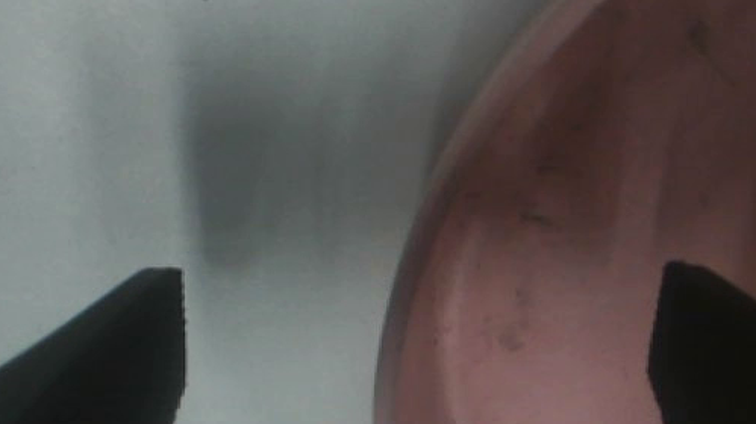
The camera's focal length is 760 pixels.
Cam-frame fingertip up/down to face the round pink plate at column 647, row 171: up
the round pink plate at column 647, row 171 sideways correction (cm): 4 to the right
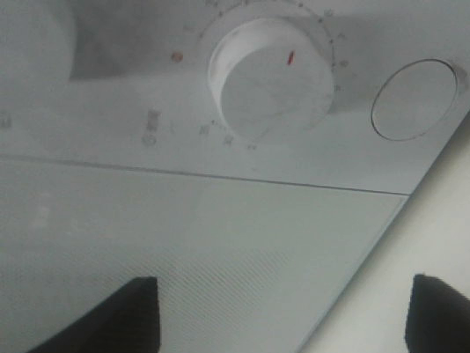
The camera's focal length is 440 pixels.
Cam-frame fingertip up/down to face the dial at column 271, row 75: up
